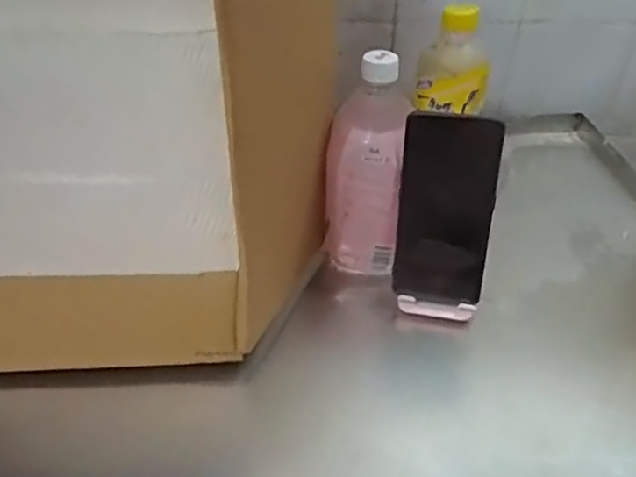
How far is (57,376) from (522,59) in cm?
63.1

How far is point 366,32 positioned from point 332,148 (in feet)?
0.94

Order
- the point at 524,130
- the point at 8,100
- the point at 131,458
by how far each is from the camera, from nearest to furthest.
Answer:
the point at 8,100 < the point at 131,458 < the point at 524,130

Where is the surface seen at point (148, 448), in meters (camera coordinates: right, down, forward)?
(-0.169, 0.210, 0.587)

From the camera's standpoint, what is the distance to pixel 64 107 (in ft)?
1.49

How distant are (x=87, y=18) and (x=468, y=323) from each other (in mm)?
396

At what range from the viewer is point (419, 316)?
1.714 feet

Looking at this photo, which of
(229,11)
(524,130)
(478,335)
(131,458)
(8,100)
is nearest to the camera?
(229,11)

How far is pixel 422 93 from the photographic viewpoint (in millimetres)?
547

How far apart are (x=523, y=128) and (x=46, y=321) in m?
0.63

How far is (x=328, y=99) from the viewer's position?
18.73 inches

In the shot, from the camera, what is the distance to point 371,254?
53.2 cm

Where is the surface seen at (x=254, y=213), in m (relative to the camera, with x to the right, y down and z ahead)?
(-0.043, -0.017, 0.398)

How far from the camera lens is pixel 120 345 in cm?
52.6

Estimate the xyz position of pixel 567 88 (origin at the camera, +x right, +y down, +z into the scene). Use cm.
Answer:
(32.5, -19.5, 74.9)

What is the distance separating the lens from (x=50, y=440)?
53.7cm

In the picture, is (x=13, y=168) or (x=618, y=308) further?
(x=618, y=308)

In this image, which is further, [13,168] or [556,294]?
[556,294]

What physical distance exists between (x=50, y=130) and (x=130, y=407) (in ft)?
0.90

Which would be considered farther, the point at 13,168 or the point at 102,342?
the point at 102,342

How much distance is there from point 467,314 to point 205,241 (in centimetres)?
31.2

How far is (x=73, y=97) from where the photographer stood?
456 mm

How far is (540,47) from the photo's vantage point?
0.72 m
